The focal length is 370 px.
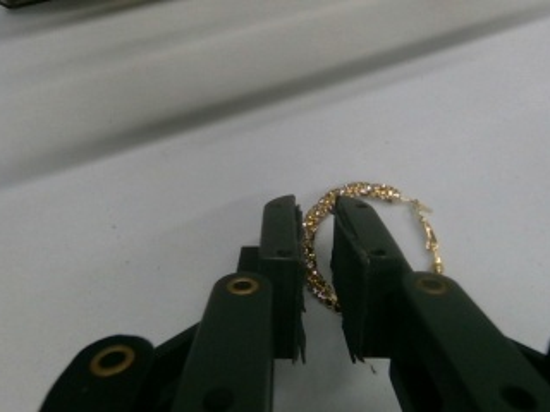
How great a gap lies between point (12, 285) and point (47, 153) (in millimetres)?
45

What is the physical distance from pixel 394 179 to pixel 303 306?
5.6 centimetres

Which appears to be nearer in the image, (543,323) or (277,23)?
(543,323)

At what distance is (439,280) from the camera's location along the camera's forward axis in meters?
0.07

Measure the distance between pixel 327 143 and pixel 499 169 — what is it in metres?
0.06

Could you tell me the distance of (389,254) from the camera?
2.89 inches

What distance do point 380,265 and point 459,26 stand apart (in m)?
0.14

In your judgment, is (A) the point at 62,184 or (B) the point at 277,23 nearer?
(A) the point at 62,184

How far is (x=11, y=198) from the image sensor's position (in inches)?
4.70

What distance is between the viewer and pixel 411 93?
144mm

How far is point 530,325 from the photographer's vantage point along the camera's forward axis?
4.24 inches

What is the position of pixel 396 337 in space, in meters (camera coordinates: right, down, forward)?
(0.024, 0.026, 0.074)

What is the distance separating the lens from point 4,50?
0.15m

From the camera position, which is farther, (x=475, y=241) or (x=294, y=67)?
(x=294, y=67)

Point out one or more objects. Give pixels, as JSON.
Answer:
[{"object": "gold beaded hoop earring", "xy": [368, 194]}]

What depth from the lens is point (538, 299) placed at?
11.1 centimetres

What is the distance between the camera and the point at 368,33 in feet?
0.51

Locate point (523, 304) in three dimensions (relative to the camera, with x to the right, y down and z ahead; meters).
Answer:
(0.074, 0.030, 0.110)
